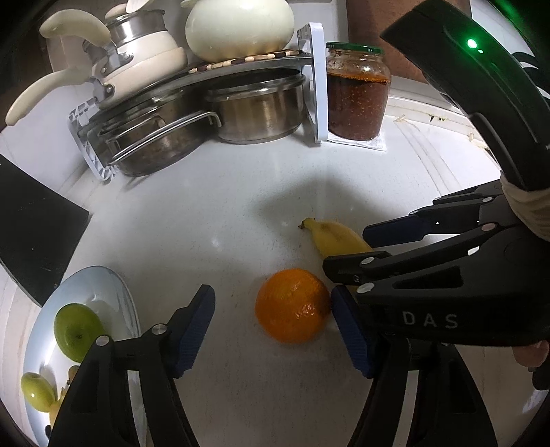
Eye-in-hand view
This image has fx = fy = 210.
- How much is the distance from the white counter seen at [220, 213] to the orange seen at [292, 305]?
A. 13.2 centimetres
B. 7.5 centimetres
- A
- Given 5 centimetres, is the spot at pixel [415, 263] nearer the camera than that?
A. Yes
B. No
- B
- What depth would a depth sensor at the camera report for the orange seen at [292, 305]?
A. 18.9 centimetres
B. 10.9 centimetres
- B
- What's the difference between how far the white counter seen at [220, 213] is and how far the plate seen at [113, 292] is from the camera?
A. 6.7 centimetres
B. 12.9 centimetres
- A
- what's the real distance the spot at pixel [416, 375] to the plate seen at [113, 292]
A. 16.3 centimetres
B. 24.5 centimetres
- B
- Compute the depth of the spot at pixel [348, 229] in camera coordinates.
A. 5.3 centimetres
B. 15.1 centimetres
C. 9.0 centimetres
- B
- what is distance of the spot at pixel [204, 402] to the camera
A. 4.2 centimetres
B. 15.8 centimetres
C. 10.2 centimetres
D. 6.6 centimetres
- C
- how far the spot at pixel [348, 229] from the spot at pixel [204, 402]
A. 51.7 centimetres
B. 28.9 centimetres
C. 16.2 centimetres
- C
